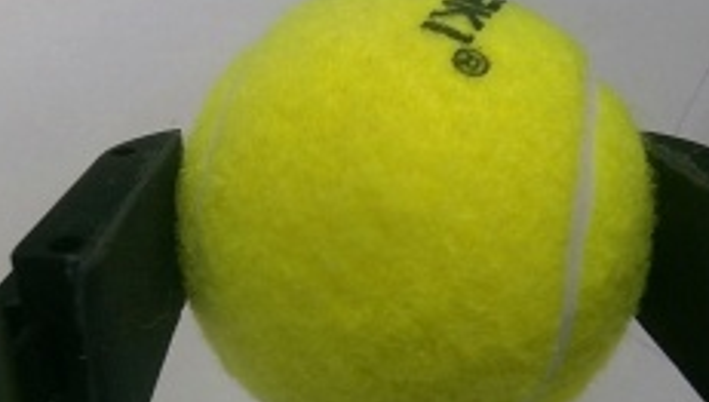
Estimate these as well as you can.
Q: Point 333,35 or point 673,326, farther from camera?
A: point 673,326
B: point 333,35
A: A
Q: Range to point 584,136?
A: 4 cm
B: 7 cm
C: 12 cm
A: B
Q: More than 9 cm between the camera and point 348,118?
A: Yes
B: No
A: B
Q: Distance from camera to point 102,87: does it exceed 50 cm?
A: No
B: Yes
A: A
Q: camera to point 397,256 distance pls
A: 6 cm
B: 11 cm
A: A
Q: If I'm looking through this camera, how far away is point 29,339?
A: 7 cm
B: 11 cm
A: A
